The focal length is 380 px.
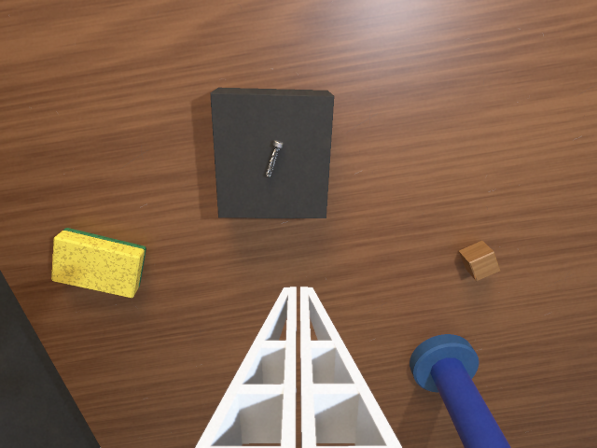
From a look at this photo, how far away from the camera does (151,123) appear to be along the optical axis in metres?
0.379

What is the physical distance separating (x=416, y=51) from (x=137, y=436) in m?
0.633

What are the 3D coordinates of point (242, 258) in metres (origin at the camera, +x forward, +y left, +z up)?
(0.449, 0.067, -0.040)

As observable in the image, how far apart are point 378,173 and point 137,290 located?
317 millimetres

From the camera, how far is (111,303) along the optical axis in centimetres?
46.7

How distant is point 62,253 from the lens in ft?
1.333

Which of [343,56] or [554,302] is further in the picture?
[554,302]

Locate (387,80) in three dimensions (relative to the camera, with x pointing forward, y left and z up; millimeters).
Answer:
(373, -88, 141)

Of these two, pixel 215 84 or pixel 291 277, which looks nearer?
pixel 215 84

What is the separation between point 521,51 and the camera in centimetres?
36.7

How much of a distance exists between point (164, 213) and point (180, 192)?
0.103 feet

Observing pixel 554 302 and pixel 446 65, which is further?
pixel 554 302

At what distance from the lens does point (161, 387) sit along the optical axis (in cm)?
52.9

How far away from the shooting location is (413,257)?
18.09 inches

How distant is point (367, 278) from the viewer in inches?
18.48

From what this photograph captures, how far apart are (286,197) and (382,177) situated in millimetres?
118

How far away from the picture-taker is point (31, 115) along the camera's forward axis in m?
0.370

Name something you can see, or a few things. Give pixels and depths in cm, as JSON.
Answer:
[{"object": "sponge", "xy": [97, 262], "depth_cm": 41.3}, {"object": "block", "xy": [479, 260], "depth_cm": 43.1}, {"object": "bolt", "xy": [274, 156], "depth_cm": 34.1}, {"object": "box", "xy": [253, 149], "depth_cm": 34.4}]
